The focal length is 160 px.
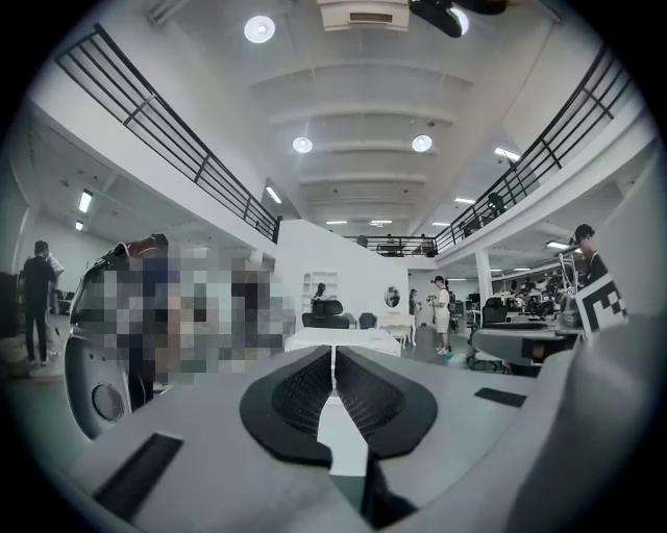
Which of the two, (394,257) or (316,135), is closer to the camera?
(316,135)

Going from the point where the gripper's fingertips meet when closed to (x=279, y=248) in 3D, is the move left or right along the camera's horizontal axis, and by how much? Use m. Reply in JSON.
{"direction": "left", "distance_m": 1.719}

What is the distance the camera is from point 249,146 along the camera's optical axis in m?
3.435

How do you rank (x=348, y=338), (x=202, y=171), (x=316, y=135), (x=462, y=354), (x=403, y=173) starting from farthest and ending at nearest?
(x=403, y=173) > (x=316, y=135) > (x=462, y=354) > (x=202, y=171) > (x=348, y=338)

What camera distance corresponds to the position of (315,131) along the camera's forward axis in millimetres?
4099

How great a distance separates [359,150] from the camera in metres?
4.703

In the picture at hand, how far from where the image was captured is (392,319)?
3838mm

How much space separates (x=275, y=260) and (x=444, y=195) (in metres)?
6.412

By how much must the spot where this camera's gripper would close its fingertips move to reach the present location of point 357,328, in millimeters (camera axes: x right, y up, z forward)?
(655, -1633, 4004)

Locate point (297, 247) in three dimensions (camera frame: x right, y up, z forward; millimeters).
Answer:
(-1111, 612, 4722)

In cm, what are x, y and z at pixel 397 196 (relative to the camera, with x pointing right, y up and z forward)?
(286.0, 319.1, 641.3)

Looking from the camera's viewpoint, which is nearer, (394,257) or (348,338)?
(348,338)

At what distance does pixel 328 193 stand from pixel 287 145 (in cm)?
265.5

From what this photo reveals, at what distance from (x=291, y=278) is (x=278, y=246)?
117.2cm

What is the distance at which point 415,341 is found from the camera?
12.686ft

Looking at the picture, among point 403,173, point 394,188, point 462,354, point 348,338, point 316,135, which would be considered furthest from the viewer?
point 394,188

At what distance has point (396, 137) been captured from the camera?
408.2cm

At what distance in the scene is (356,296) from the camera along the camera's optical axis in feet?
14.154

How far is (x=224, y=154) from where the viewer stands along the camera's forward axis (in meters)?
2.721

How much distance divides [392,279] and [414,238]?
2.635 metres

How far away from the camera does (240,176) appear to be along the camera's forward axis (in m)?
3.368

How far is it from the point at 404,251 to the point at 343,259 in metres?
2.961

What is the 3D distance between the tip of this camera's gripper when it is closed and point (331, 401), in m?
0.622

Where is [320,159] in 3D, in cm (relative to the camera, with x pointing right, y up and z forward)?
(-48.9, 396.6, 511.5)

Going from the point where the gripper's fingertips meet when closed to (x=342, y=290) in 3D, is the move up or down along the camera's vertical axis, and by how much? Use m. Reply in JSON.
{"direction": "down", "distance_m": 0.615}

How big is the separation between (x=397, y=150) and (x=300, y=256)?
16.229 feet

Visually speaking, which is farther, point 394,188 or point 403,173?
point 394,188
